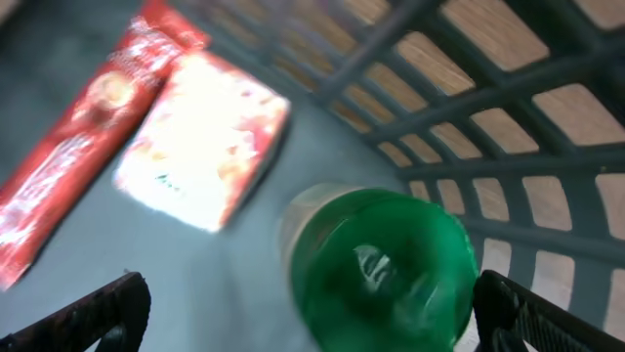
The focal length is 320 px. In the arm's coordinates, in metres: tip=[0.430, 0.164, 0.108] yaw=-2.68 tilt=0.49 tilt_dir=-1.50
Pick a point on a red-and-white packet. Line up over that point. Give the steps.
Red-and-white packet: at (204, 137)
Where the gripper would land: (281, 233)
Error right in the picture ~ -0.040 m
Error up in the picture ~ 0.051 m
Picture right, in the arm's axes = (cos(yaw), sin(yaw)) = (cos(-2.68), sin(-2.68)) = (-0.895, -0.445)
Picture up, in the arm's axes = (-sin(yaw), cos(yaw)) = (0.445, -0.895)
Move = error right * picture right + error up * picture up = -0.040 * (-0.895, -0.445) + 0.051 * (0.445, -0.895) = (0.058, -0.028) m
New position = tip + move = (0.430, 0.164) + (0.058, -0.028) = (0.488, 0.136) m
Length of the move = sqrt(0.058**2 + (-0.028)**2) = 0.064 m
Lined up before the move (within 0.02 m)? 0.064 >= 0.02, so no
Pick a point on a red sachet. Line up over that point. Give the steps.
Red sachet: at (67, 147)
Where the gripper would land: (281, 233)
Error right in the picture ~ -0.105 m
Error up in the picture ~ 0.045 m
Picture right, in the arm's axes = (cos(yaw), sin(yaw)) = (cos(-2.68), sin(-2.68)) = (-0.895, -0.445)
Picture up, in the arm's axes = (-sin(yaw), cos(yaw)) = (0.445, -0.895)
Move = error right * picture right + error up * picture up = -0.105 * (-0.895, -0.445) + 0.045 * (0.445, -0.895) = (0.114, 0.006) m
New position = tip + move = (0.430, 0.164) + (0.114, 0.006) = (0.544, 0.170) m
Length of the move = sqrt(0.114**2 + 0.006**2) = 0.114 m
Lined up before the move (within 0.02 m)? 0.114 >= 0.02, so no
